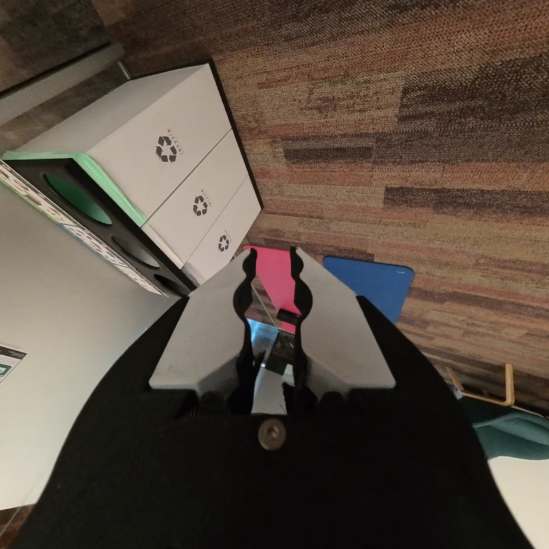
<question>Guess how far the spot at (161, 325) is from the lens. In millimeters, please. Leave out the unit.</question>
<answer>81</answer>
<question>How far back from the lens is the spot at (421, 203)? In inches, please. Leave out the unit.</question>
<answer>43.5</answer>
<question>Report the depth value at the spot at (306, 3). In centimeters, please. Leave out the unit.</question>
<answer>72.6</answer>
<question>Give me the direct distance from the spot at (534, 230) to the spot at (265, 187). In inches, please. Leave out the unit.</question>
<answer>51.3</answer>
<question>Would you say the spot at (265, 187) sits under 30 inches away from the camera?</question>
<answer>No</answer>
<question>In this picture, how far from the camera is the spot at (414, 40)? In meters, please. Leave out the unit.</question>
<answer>0.701</answer>
